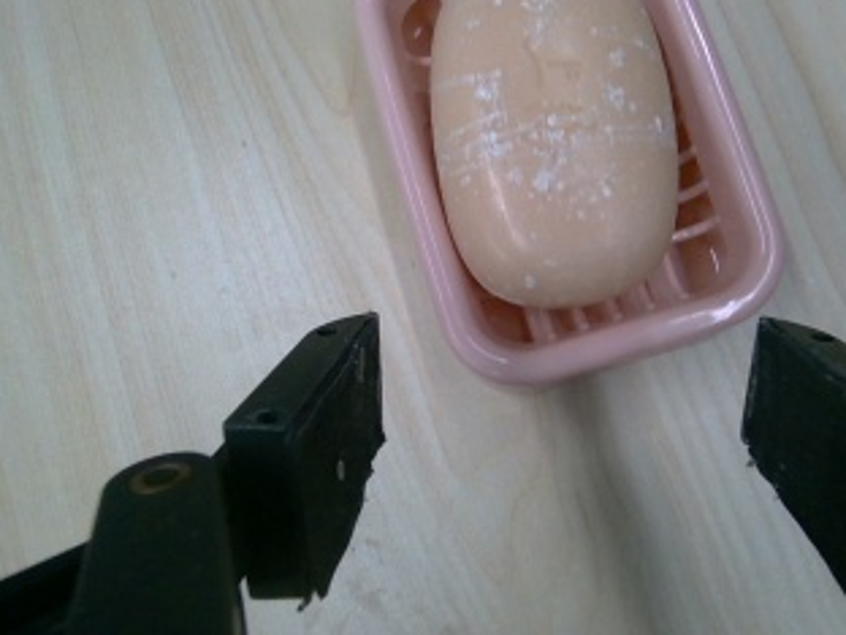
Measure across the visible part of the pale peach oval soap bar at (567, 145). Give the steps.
Physical size ≈ 5.6 cm
Opposite edges: (435, 145), (673, 145)
Size in pixels = 673 - 435 = 238 px
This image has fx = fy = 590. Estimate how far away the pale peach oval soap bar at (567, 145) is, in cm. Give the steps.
Distance from the camera = focal length × physical size / size in pixels = 590 × 5.6 / 238 = 13.9 cm
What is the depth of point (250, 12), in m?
0.191
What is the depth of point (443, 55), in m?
0.143
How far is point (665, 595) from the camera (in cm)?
16.1
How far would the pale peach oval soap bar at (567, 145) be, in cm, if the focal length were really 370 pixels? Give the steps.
Distance from the camera = focal length × physical size / size in pixels = 370 × 5.6 / 238 = 8.7 cm
